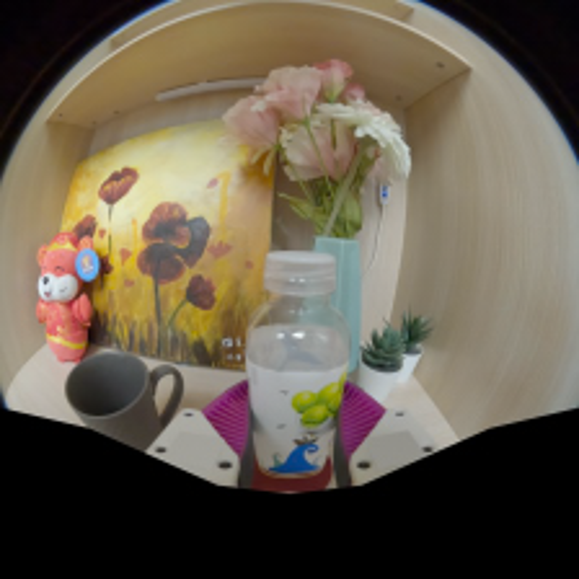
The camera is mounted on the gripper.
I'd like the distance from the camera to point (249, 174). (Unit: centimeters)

29.2 centimeters or so.

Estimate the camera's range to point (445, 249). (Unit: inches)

About 10.4 inches from the camera.

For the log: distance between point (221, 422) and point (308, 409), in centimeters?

Approximately 4.4 centimeters.

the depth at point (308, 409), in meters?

I'd say 0.102 meters.

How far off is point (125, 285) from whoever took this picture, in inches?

It's 11.5 inches away.

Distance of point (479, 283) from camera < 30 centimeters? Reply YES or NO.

YES.

